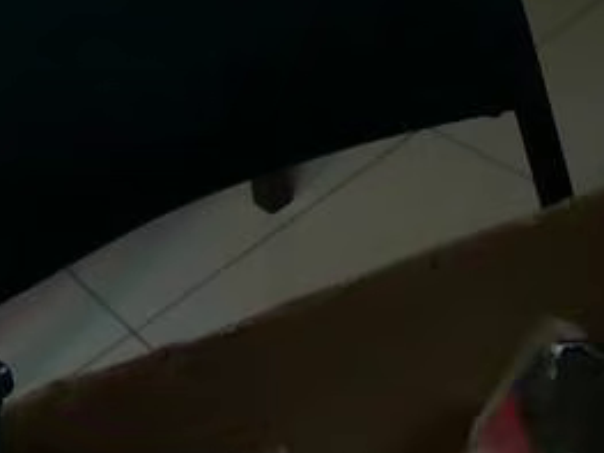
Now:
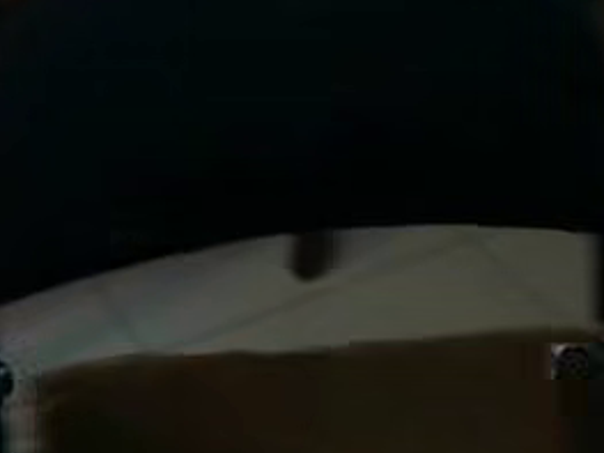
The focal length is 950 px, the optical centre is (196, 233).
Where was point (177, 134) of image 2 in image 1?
[44, 136]
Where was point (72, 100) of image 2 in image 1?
out of view
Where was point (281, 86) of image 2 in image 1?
[139, 55]
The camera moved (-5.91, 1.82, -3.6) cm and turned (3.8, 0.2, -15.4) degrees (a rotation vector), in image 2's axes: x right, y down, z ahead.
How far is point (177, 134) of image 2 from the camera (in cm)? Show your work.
Same point in image 1: (44, 136)
Lens distortion: small
Without the rotation = (44, 136) rotated by (-3.8, -0.2, 15.4) degrees = (64, 161)
Disparity in x = 64 - 177 = -113 px
Pixels from centre = 64 - 196 = -132 px
Depth = (focal length × move right - pixels from centre × move ahead) / disparity = (950 × (-5.91) - (-132) × (-3.6)) / (-113) = (-5614.5 - 475.2) / (-113) = -6089.7 / (-113) = 53.9 cm
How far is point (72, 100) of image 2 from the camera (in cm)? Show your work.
Same point in image 1: out of view, so can't triangulate
Depth by eye ≈ 51.3 cm
